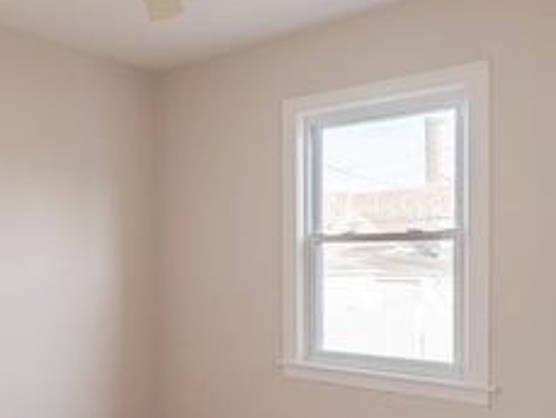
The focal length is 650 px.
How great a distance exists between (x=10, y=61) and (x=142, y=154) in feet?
3.87

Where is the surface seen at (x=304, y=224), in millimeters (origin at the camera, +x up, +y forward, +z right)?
(-103, 3951, 109)

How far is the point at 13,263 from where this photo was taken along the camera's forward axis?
3.35 metres

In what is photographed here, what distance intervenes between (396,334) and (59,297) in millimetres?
1871

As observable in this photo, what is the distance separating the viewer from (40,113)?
140 inches

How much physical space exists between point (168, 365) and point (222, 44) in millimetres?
2101

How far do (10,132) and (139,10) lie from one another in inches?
36.9

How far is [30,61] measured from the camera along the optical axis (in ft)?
11.5

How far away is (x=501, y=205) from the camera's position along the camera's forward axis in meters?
3.39

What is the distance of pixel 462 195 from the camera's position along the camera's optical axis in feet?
11.6

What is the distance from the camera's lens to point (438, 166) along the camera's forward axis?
3.65 meters

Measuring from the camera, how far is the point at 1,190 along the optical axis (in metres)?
3.30

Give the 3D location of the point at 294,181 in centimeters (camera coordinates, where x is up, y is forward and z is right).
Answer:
(15, 392, 5)

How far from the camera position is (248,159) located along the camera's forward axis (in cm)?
409

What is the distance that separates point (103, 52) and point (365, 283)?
2.06 metres

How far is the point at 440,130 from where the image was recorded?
365cm

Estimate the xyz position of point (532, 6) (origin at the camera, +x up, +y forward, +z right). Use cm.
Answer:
(87, 338, 104)

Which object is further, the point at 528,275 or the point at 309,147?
the point at 309,147

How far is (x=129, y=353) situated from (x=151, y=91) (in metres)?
1.79
